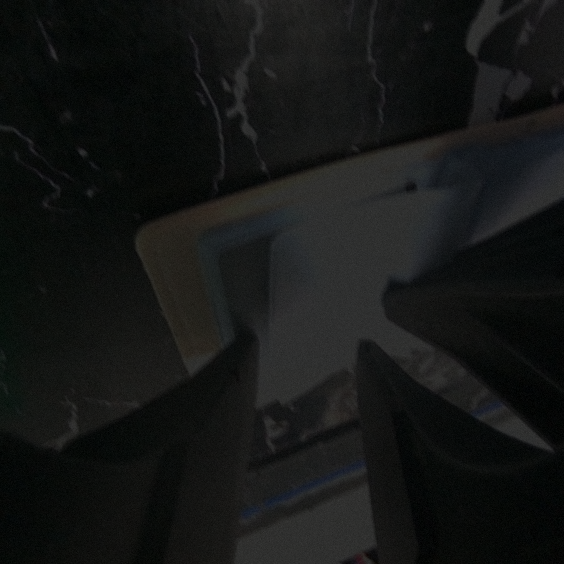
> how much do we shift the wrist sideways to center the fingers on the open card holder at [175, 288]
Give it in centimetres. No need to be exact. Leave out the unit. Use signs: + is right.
-3
